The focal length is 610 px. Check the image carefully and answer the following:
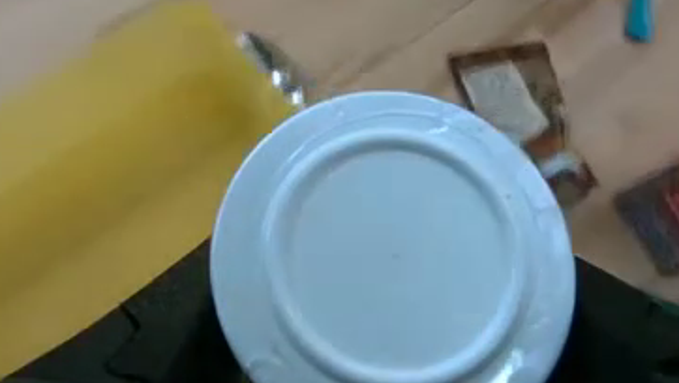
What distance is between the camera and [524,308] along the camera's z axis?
0.074 metres

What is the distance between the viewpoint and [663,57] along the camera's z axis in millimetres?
470

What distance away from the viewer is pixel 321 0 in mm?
432

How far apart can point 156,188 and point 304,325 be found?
1.055 ft

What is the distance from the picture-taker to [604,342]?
0.069 metres

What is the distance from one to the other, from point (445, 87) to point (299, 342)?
1.238 ft

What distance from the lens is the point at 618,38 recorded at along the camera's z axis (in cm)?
46.7

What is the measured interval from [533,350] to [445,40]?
15.46 inches

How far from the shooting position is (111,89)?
0.386 metres

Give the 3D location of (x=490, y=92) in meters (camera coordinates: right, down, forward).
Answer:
(0.105, -0.069, 0.425)

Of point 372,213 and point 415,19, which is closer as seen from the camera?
point 372,213

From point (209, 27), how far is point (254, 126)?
80mm

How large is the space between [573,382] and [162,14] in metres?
0.392

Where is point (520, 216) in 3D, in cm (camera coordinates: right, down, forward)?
(2.2, 0.3, 7.6)

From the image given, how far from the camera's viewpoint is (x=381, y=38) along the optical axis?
16.99 inches

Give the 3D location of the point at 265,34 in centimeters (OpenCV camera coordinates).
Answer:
(-5.2, -11.0, 41.6)

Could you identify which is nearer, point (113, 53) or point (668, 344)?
point (668, 344)

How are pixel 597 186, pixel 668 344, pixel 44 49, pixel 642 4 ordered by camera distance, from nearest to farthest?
1. pixel 668 344
2. pixel 44 49
3. pixel 597 186
4. pixel 642 4

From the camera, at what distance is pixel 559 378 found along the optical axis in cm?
7.8

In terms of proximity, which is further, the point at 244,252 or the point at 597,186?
the point at 597,186

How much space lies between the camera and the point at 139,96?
388mm

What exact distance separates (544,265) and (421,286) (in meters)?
0.016

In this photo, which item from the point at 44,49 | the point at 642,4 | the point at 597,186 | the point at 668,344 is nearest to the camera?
the point at 668,344
